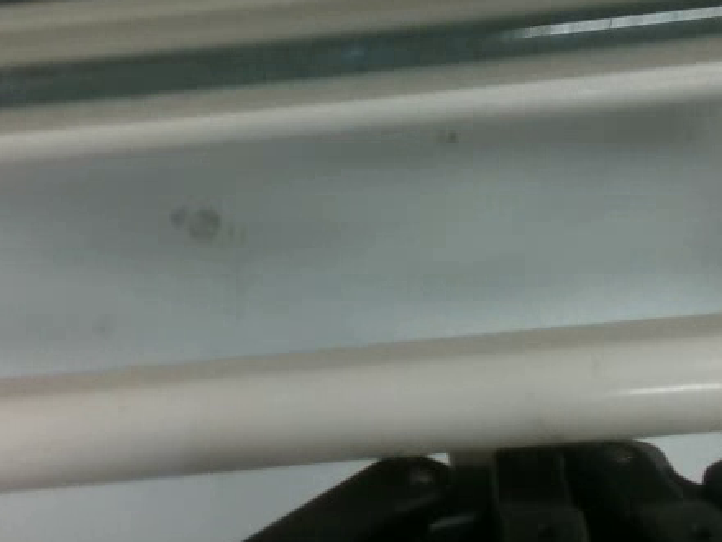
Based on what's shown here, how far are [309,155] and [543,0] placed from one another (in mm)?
108

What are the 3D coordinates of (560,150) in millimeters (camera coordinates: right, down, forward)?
(77, -46, 380)

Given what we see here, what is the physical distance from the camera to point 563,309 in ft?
1.18

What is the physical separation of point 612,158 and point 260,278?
0.14 meters

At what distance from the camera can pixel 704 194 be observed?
0.37 metres

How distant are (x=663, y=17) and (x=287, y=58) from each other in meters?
0.14

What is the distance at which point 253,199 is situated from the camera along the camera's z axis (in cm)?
38.7

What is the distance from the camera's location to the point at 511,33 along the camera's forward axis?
0.38m

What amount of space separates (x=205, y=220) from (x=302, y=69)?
69 millimetres

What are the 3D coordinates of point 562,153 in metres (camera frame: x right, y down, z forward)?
(0.077, -0.045, 0.379)

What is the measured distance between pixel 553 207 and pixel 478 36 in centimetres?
7.2

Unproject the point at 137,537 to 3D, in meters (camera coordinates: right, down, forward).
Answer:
(-0.076, 0.091, 0.342)

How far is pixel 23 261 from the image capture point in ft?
1.27

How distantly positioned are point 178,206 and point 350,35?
9.4 cm

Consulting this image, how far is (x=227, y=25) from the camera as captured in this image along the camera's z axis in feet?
1.25

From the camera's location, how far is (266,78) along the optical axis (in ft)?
1.24

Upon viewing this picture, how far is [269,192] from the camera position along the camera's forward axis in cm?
38.7

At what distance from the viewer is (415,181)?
38.2 centimetres
